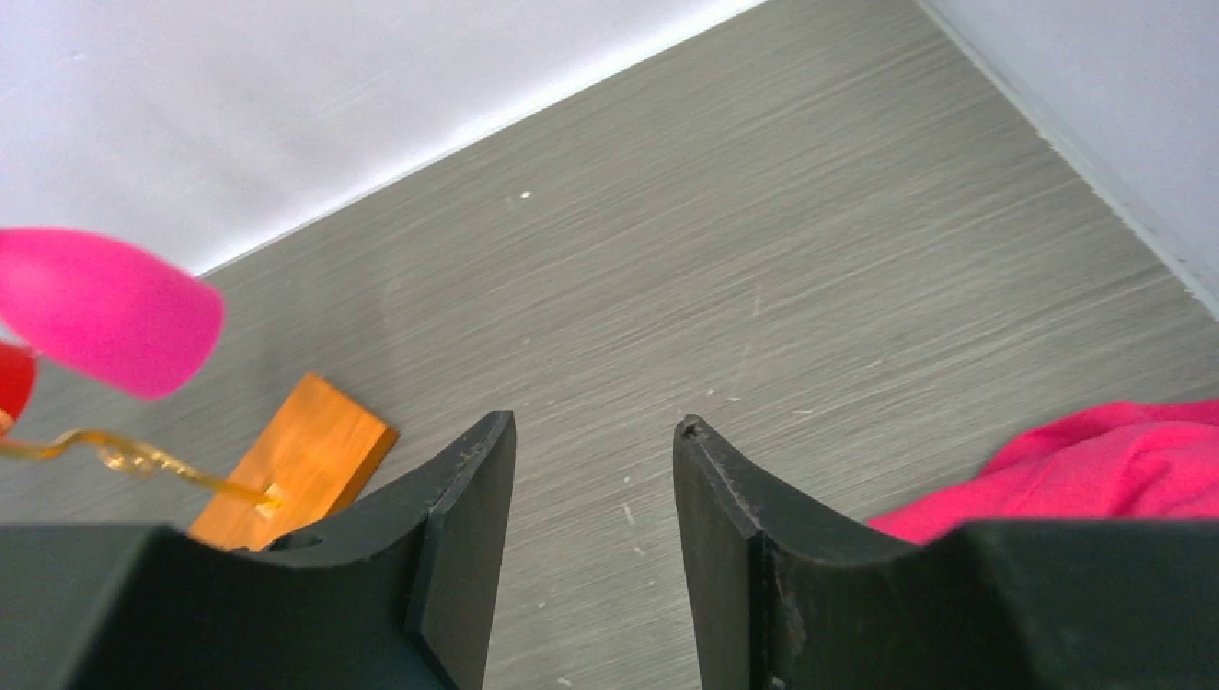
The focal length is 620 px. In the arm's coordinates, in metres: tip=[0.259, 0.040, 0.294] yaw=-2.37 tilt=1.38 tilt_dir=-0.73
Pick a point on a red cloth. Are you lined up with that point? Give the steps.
Red cloth: pixel (1123, 460)
Where the gripper would land if it went straight down: (751, 586)
Offset right in the picture ≈ 0.188 m
Offset up in the picture ≈ 0.037 m
Picture right, in the arm's axes = (cos(yaw), sin(yaw)) = (cos(-2.37), sin(-2.37)) = (-0.717, -0.697)
Picture up, in the arm's axes = (-sin(yaw), cos(yaw)) = (0.697, -0.717)
Move = offset right · picture right + offset up · picture up = 0.188 · (-0.717, -0.697) + 0.037 · (0.697, -0.717) = (-0.109, -0.158) m
Target = tip + move = (0.259, 0.040) + (-0.109, -0.158) = (0.150, -0.118) m
Distance to move = √((-0.109)² + (-0.158)²) = 0.192 m
Lined up (within 0.02 m)? 0.192 ≥ 0.02, so no
